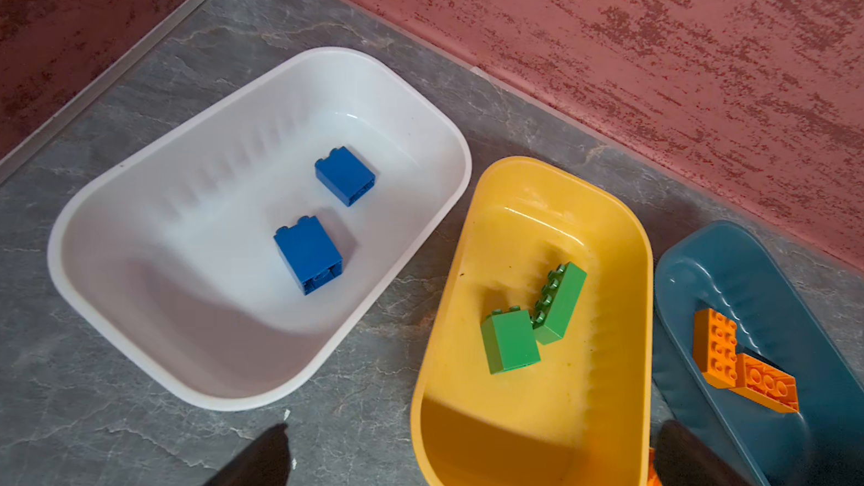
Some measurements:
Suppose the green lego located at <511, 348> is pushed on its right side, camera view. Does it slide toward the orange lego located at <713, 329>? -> No.
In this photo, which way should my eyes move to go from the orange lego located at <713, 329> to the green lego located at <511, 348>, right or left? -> Left.
